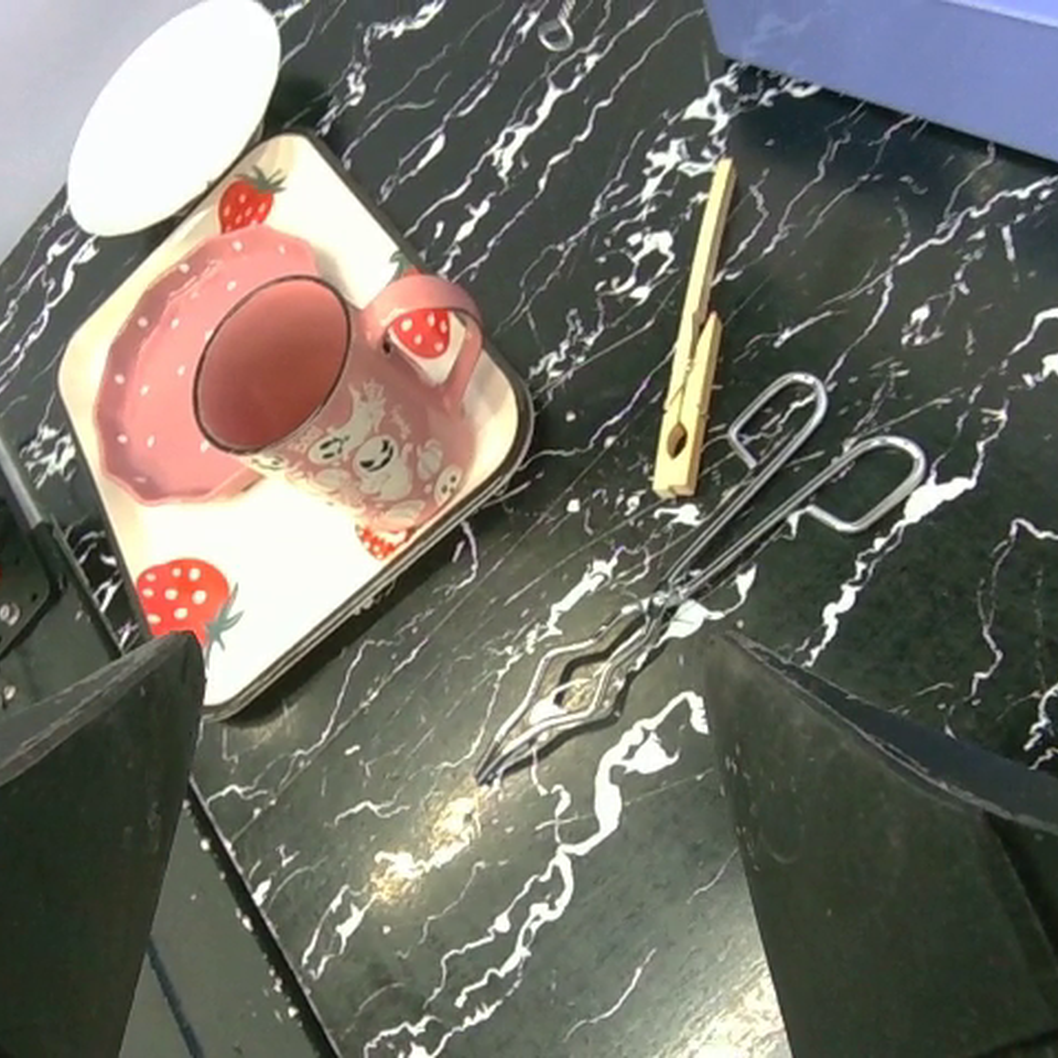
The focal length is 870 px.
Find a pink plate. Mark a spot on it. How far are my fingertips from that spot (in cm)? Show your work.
Where the fingertips would meet: at (450, 651), depth: about 14.9 cm
Pink plate: at (155, 450), depth: about 56.5 cm
Forward = object depth - fingertip depth = 56.5 - 14.9 = 41.6 cm
Right of the fingertips: about -19.8 cm
Down from the fingertips: about -7.7 cm
Straight-line distance = sqrt(forward^2 + right^2 + down^2) = sqrt(41.6^2 + (-19.8)^2 + (-7.7)^2) = 46.7 cm
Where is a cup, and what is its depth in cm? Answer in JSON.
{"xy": [331, 428], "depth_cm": 36.4}
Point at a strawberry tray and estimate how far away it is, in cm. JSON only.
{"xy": [258, 571], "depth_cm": 50.2}
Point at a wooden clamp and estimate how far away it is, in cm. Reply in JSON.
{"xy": [699, 331], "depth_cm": 41.2}
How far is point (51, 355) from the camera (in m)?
0.682
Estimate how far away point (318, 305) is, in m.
0.390
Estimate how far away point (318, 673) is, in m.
0.464
